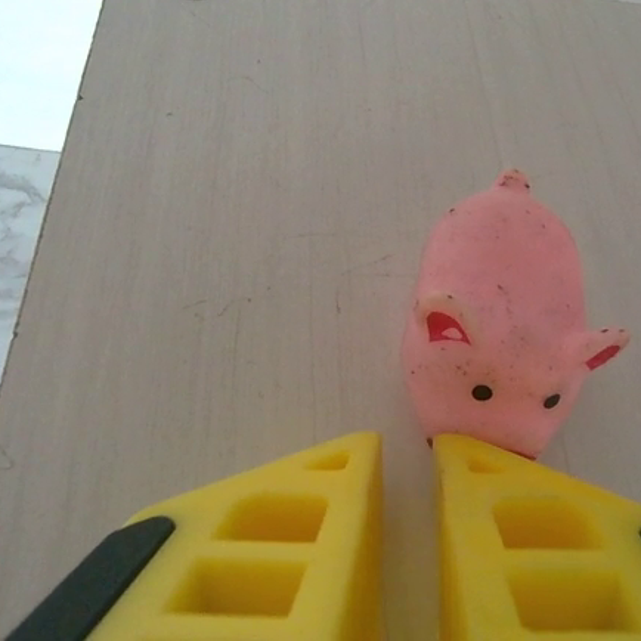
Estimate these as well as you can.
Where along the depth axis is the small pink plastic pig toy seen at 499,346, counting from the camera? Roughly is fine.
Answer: It's 3 in away.
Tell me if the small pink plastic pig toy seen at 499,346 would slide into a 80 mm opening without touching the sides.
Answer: yes
